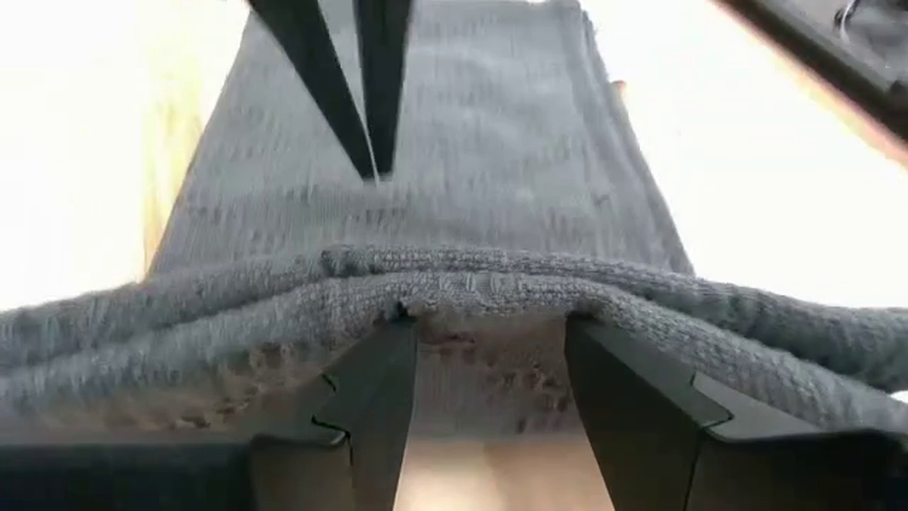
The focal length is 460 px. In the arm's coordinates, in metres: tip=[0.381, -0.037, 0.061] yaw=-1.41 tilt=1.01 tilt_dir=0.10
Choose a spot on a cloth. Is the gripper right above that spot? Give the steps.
Cloth: pixel (468, 307)
Going straight down, the gripper lands at: (499, 335)
Offset right in the image ≈ -0.008 m
Offset up in the image ≈ 0.005 m
Image right, in the arm's axes = (cos(yaw), sin(yaw)) = (cos(-1.41), sin(-1.41)) = (0.160, -0.987)
Image up, in the arm's axes = (-sin(yaw), cos(yaw)) = (0.987, 0.160)
Move = offset right × image right + offset up × image up = -0.008 × (0.160, -0.987) + 0.005 × (0.987, 0.160) = (0.004, 0.009) m
Target = tip + move = (0.381, -0.037) + (0.004, 0.009) = (0.385, -0.028) m
Length of the move = √(0.004² + 0.009²) = 0.010 m
Lined up (within 0.02 m)? 0.010 < 0.02, so yes
